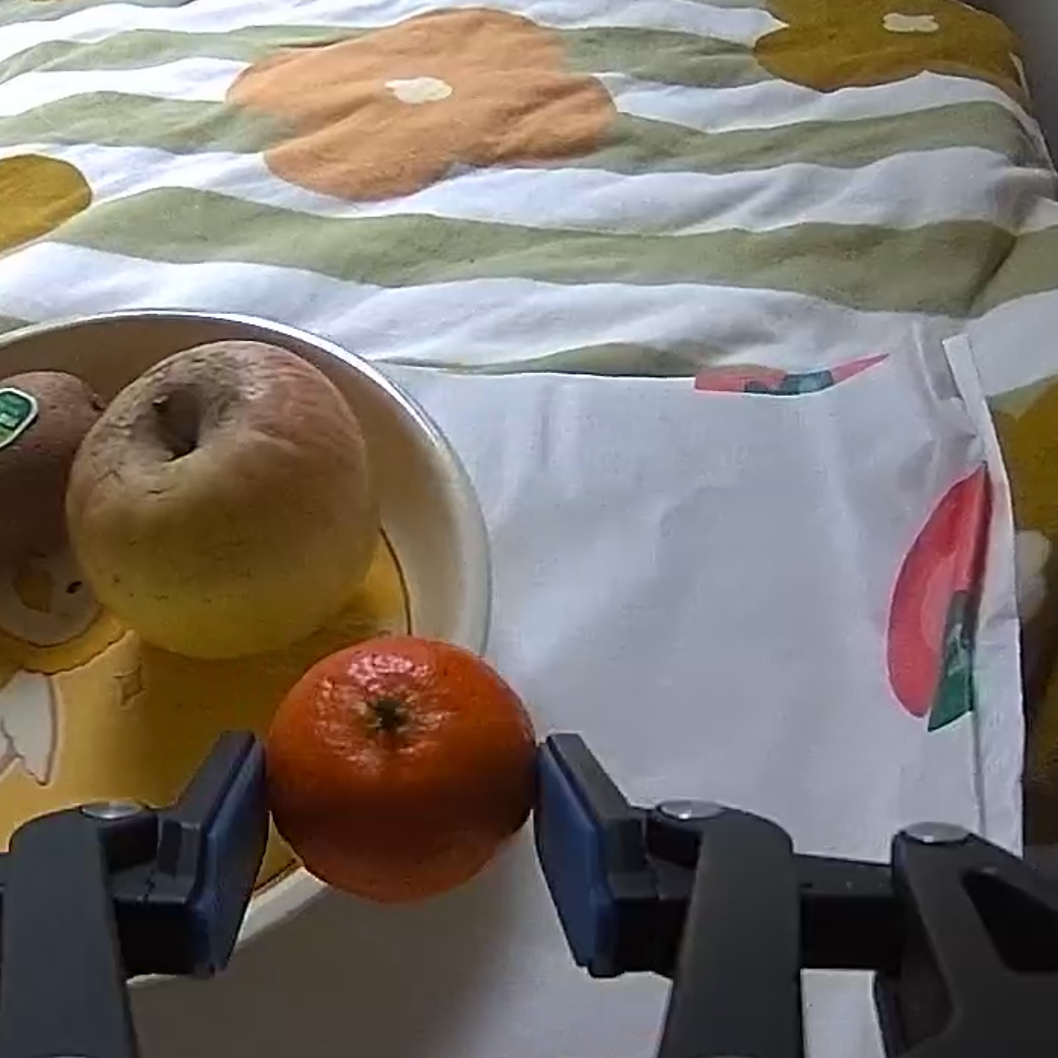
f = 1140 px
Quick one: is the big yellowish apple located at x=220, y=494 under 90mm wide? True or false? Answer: true
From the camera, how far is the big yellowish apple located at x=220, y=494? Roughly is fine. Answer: roughly 230mm
